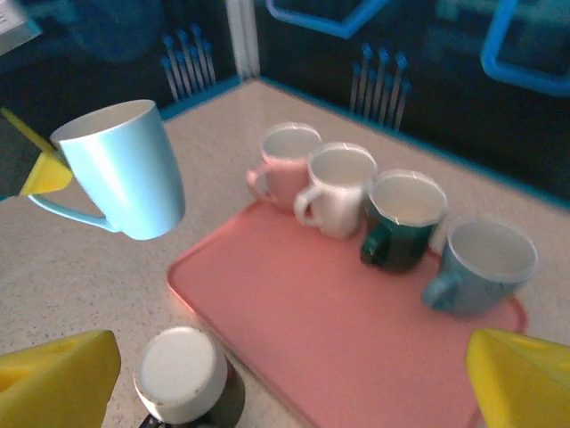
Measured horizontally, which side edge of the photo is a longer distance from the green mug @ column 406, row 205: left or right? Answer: Left.
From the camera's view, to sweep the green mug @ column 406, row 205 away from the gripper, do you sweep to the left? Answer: No.
